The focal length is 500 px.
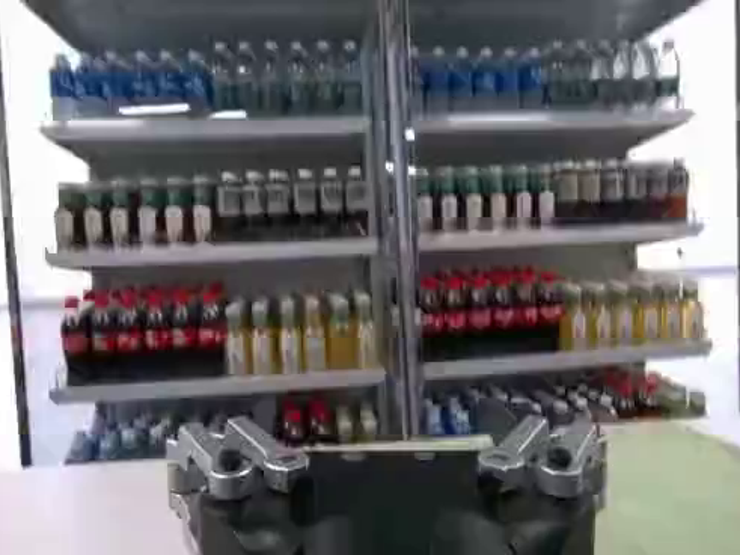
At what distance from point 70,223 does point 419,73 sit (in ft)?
3.511

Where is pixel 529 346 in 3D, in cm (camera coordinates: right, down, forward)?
(46.8, 20.2, 148.0)

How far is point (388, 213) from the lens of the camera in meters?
1.312

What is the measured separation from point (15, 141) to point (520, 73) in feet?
5.735

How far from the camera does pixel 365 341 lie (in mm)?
1386

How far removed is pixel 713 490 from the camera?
518 millimetres

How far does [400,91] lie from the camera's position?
1.293 m

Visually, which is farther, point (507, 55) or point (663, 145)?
point (663, 145)

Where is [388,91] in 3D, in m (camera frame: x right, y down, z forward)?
(0.045, -0.477, 1.285)

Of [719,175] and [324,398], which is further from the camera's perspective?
[719,175]

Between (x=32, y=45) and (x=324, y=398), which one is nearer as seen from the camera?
(x=324, y=398)

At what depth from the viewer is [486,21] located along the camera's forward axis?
166.5 centimetres

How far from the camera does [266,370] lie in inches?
53.16

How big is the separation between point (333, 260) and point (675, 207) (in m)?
1.076

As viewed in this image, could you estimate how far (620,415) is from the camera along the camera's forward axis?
1480 mm

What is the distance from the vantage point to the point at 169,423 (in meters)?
1.374

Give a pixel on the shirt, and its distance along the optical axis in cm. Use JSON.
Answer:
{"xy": [725, 492], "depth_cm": 51.7}

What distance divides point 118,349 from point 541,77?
4.726 ft
